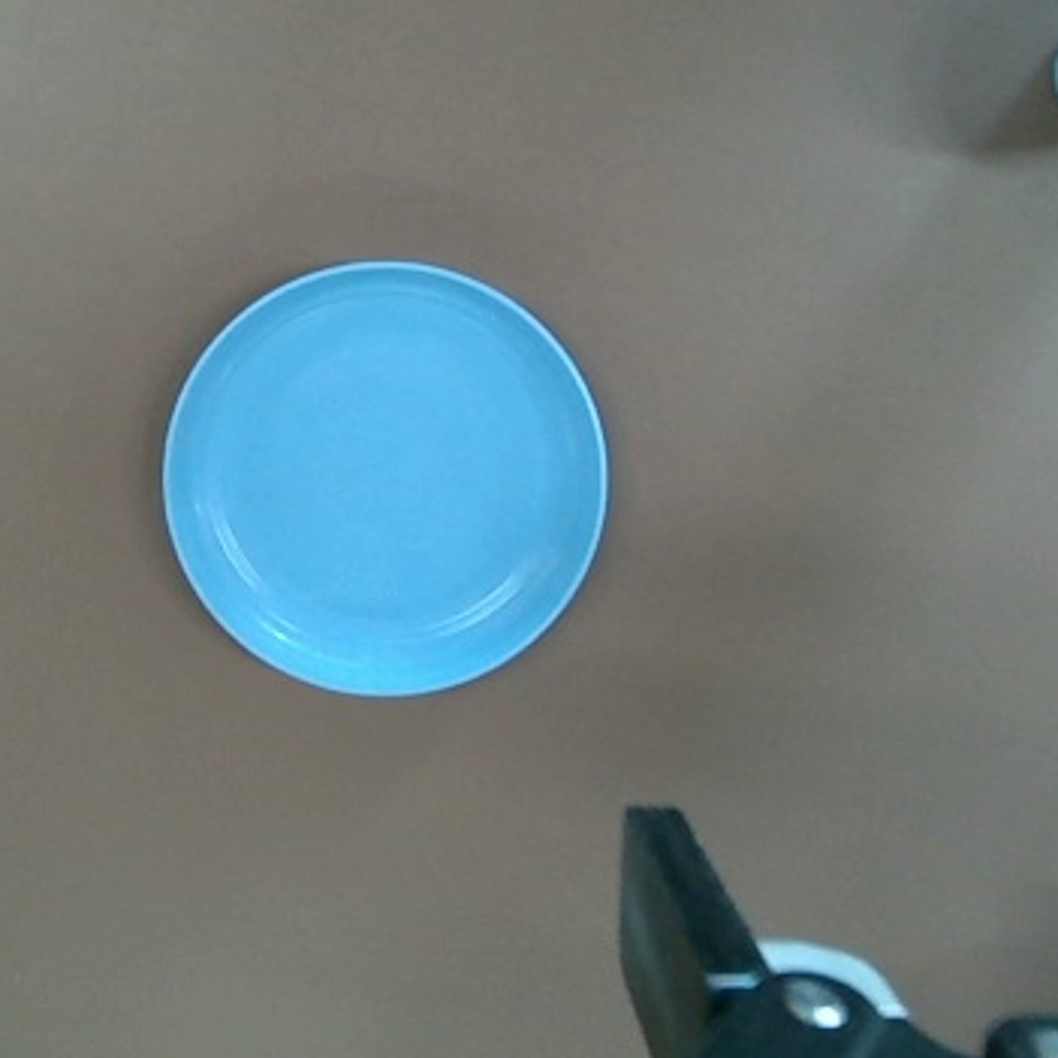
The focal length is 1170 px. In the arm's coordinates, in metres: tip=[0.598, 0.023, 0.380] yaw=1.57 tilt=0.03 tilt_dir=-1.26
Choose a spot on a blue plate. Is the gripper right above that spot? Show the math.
Blue plate: at (390, 447)
Where the gripper would land: (358, 435)
Error right in the image ≈ 0.014 m
Error up in the image ≈ -0.006 m
Image right, in the arm's axes = (cos(yaw), sin(yaw)) = (cos(1.57), sin(1.57)) = (0.001, 1.000)
Image up, in the arm's axes = (-sin(yaw), cos(yaw)) = (-1.000, 0.001)
Move = error right × image right + error up × image up = 0.014 × (0.001, 1.000) + (-0.006) × (-1.000, 0.001) = (0.006, 0.014) m
Target = tip + move = (0.598, 0.023) + (0.006, 0.014) = (0.604, 0.037) m
Length of the move = √(0.006² + 0.014²) = 0.015 m
Lined up (within 0.02 m)? 0.015 < 0.02, so yes
